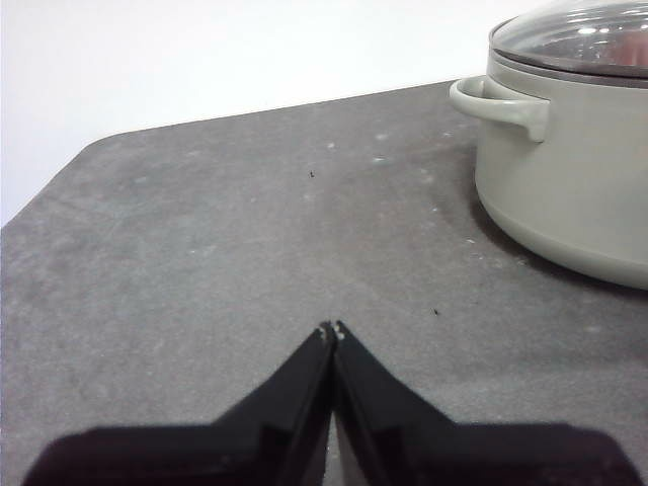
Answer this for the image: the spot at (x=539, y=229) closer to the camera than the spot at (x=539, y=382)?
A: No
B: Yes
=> A: No
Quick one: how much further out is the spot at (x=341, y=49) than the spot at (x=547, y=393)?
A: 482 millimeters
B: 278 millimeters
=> A: 482 millimeters
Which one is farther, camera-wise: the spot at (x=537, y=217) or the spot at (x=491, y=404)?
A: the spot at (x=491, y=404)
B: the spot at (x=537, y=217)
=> B: the spot at (x=537, y=217)
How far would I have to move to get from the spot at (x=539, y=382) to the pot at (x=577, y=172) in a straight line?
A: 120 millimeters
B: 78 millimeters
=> A: 120 millimeters
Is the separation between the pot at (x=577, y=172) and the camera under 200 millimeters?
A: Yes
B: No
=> B: No
